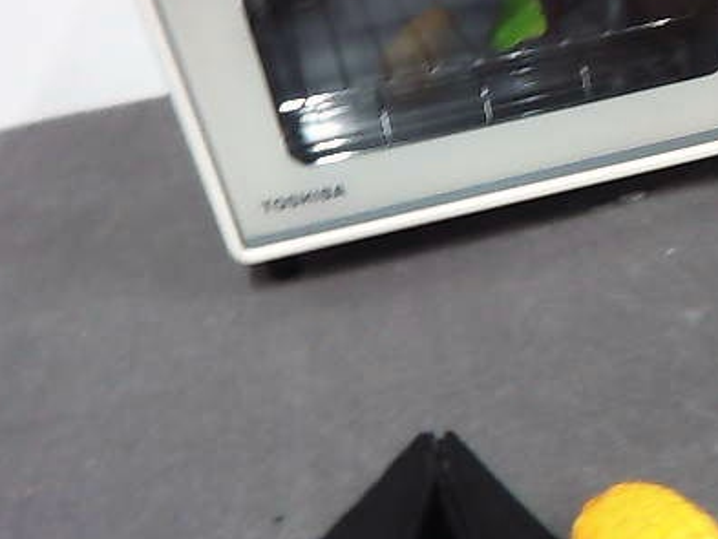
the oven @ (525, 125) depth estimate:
41.0 cm
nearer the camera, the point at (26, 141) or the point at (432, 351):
The point at (432, 351)
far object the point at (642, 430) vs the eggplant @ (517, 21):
The eggplant @ (517, 21)
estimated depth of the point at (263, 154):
40.3 cm
